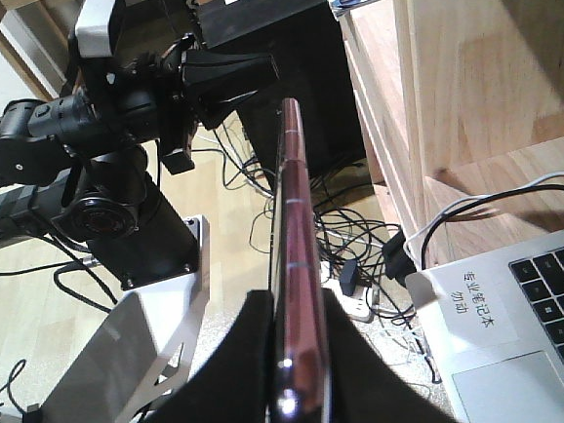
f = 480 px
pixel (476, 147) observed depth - 49.5 cm.
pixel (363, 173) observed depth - 163.3 cm.
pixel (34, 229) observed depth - 46.3 cm.
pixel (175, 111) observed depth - 37.9 cm.
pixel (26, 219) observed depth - 45.3 cm.
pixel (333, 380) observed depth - 8.3 cm.
